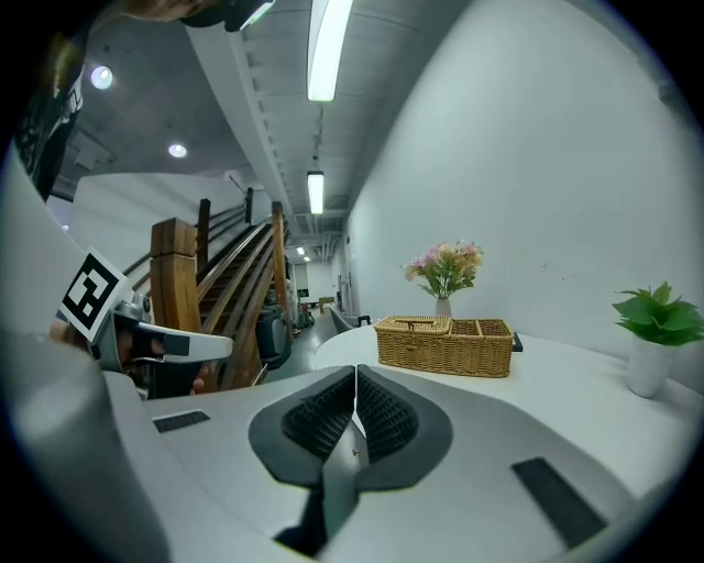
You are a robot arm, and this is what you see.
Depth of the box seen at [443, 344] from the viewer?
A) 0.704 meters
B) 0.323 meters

B

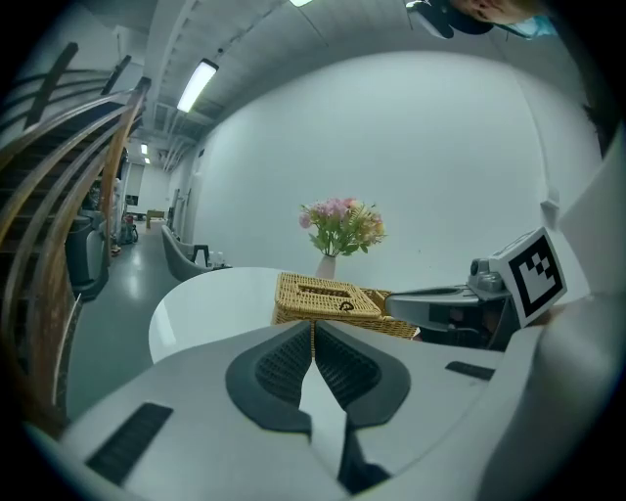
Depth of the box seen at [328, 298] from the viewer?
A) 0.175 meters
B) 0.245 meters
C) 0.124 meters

B

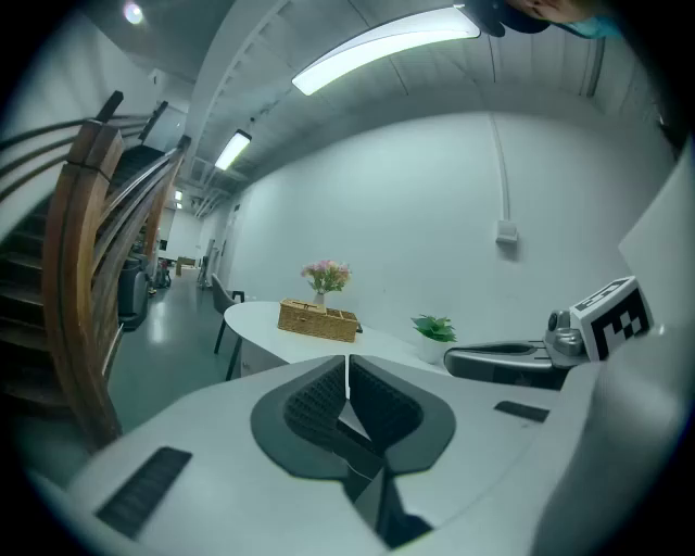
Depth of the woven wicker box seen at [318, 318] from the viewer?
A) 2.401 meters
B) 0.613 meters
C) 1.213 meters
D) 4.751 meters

B

